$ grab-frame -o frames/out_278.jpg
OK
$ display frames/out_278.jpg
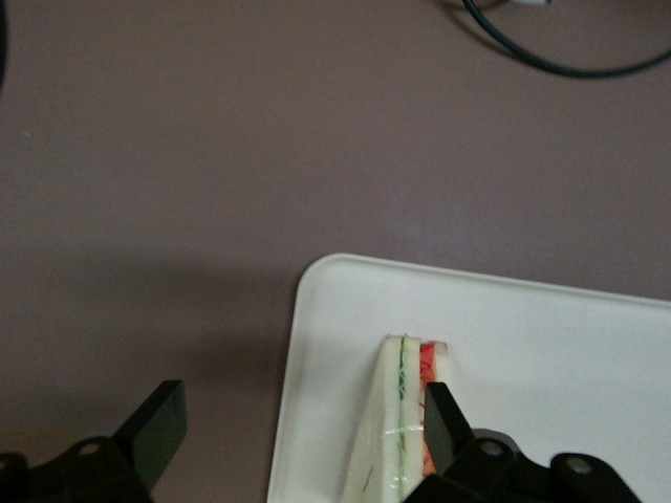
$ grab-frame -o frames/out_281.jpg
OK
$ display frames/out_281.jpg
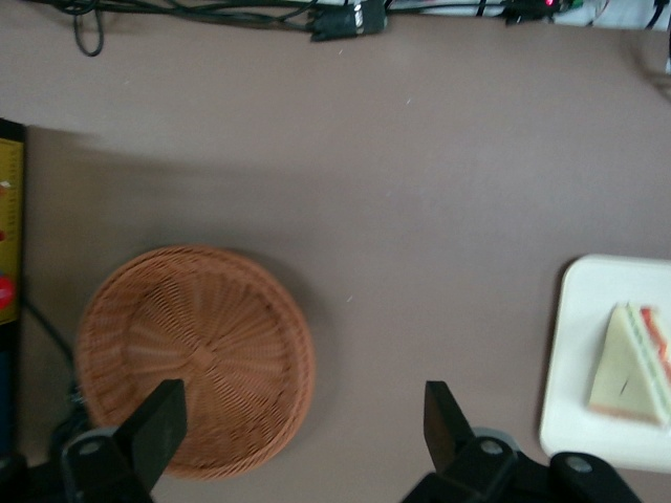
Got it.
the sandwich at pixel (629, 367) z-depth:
48 centimeters
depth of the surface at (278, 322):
51 centimeters
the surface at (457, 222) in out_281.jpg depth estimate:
51 centimeters
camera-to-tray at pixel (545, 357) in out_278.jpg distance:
32 centimeters
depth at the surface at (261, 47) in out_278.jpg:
32 centimeters
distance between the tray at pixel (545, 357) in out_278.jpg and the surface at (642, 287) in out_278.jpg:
10 centimeters
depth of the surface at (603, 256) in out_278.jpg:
33 centimeters
